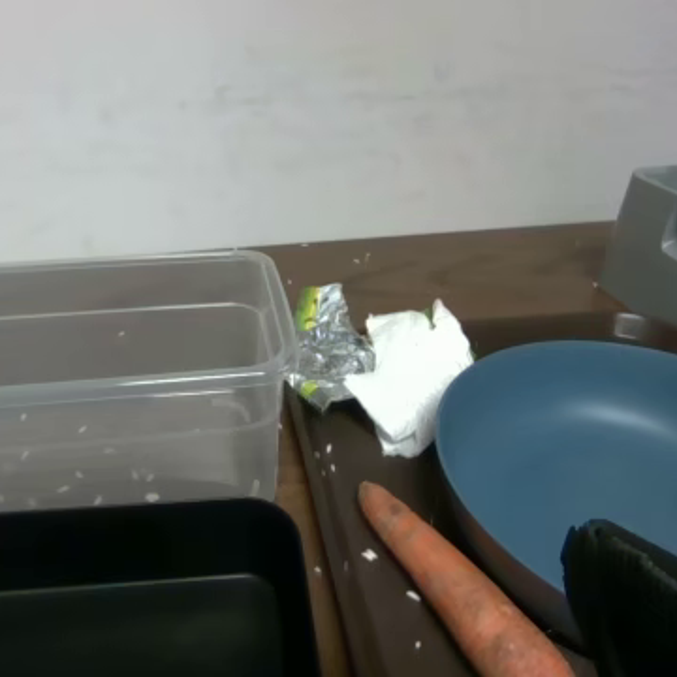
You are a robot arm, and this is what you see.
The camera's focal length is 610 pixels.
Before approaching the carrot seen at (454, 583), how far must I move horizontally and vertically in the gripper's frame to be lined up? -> It's 7.2 cm right and 12.7 cm down.
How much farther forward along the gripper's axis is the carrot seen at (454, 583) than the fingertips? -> About 10.9 cm along the axis.
